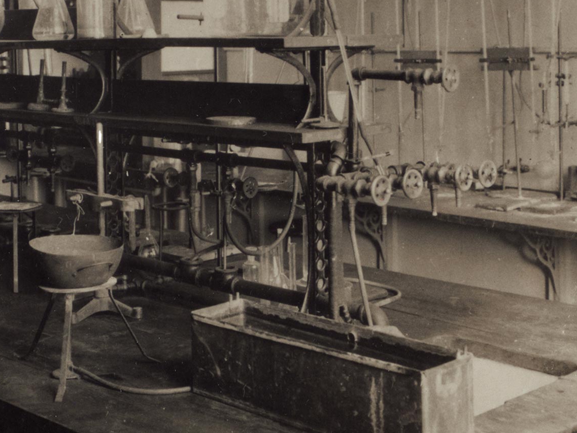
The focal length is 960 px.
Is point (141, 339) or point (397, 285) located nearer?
point (141, 339)

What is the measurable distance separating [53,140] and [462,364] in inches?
75.9

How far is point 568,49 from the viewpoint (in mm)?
4434

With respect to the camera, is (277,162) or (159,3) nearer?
(277,162)

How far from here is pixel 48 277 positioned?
2181 mm

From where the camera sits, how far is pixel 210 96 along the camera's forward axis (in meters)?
2.70

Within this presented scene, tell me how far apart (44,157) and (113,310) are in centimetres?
133

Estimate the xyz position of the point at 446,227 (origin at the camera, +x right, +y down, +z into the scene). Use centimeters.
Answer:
(74, 5, 464)

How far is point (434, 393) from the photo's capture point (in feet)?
5.55

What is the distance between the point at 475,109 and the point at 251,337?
3.15 meters

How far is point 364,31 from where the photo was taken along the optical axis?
17.2 feet

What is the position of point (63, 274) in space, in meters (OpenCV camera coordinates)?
(-0.51, 0.13, 2.16)

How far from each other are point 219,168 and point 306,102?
566 mm

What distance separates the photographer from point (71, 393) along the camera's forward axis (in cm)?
210

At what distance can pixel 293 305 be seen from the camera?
258cm

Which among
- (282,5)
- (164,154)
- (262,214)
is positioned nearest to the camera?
(164,154)

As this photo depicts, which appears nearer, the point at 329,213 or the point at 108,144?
the point at 329,213

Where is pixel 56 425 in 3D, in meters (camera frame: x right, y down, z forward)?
(-0.47, 0.42, 1.94)

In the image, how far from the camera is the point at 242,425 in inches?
75.5

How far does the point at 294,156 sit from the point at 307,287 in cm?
36

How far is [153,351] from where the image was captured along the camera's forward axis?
2.39 meters

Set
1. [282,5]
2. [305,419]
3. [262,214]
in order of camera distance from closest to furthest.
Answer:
[305,419] → [282,5] → [262,214]

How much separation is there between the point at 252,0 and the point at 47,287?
296 cm
